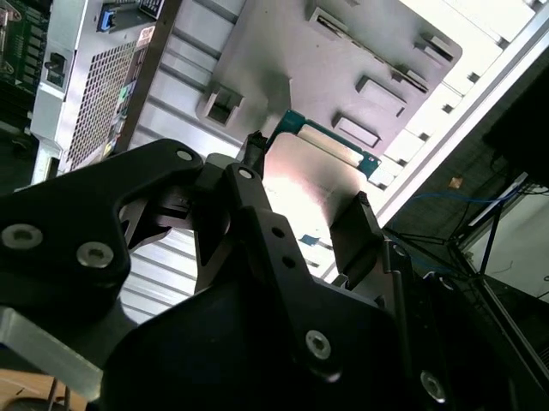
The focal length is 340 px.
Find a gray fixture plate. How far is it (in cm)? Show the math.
Pixel: (275, 46)
Endpoints: (219, 60), (439, 83)
Apparent span = sqrt((439 - 219)^2 + (83 - 60)^2) = 221 px
Actual span: about 23.5 cm
Depth = focal length * actual span / apparent span = 340 * 23.5 / 221 = 36.2 cm
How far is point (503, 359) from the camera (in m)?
0.091
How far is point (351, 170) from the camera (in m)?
0.157
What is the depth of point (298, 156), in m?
0.157
